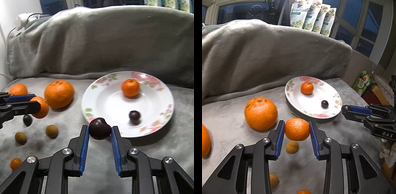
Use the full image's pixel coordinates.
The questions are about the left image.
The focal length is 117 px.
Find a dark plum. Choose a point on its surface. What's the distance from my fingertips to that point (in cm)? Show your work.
Where the fingertips would meet: pixel (99, 131), depth: about 12.9 cm
Dark plum: pixel (99, 128), depth: about 11.4 cm
Forward = object depth - fingertip depth = 11.4 - 12.9 = -1.5 cm
Right of the fingertips: about 0.0 cm
Down from the fingertips: about -0.8 cm
Distance = sqrt(forward^2 + right^2 + down^2) = sqrt((-1.5)^2 + 0.0^2 + (-0.8)^2) = 1.7 cm
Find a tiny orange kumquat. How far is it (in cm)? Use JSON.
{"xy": [15, 163], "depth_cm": 14.5}
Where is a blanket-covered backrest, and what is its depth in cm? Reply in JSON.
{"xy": [116, 42], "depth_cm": 24.6}
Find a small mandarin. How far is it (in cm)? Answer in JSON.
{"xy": [130, 87], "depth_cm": 23.2}
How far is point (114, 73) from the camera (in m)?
0.279
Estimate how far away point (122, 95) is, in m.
0.258
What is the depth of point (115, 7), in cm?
19.6
